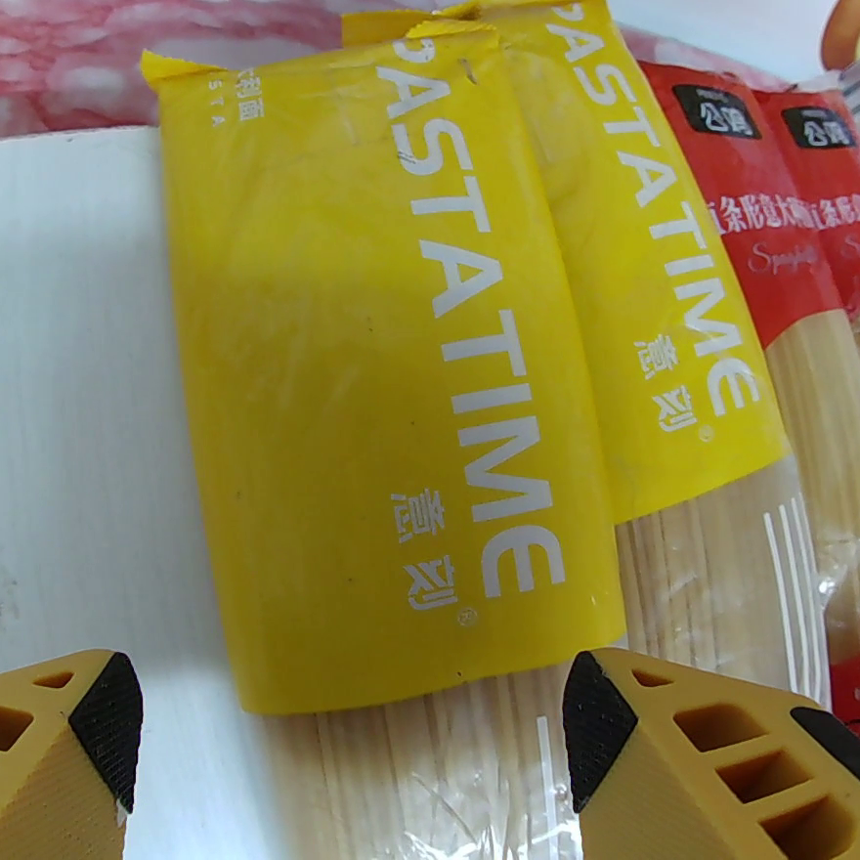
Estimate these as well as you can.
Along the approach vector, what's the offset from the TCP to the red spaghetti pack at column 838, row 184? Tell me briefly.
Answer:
Estimated 0.137 metres.
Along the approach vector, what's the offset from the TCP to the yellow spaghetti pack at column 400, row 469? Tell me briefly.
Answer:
Estimated 0.035 metres.
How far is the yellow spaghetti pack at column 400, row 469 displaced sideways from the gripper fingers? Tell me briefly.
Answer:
I'd say 0.016 metres right.
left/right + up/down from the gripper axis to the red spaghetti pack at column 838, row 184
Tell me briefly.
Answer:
Move the gripper 0.204 metres right and 0.057 metres up.
